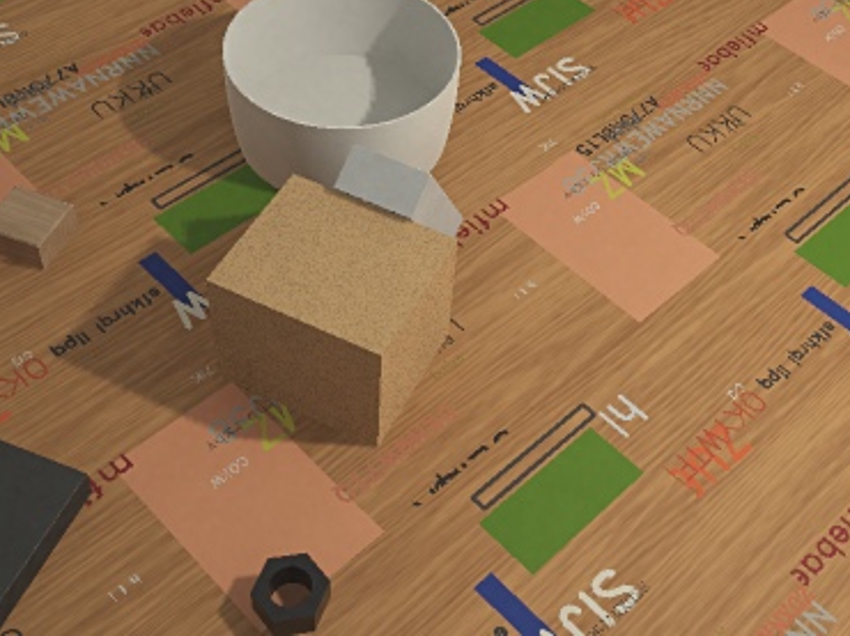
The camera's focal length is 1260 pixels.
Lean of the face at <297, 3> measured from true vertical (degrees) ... 1
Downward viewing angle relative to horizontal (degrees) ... 52
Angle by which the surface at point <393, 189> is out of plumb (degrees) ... 58
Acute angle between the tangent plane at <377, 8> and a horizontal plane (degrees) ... 88
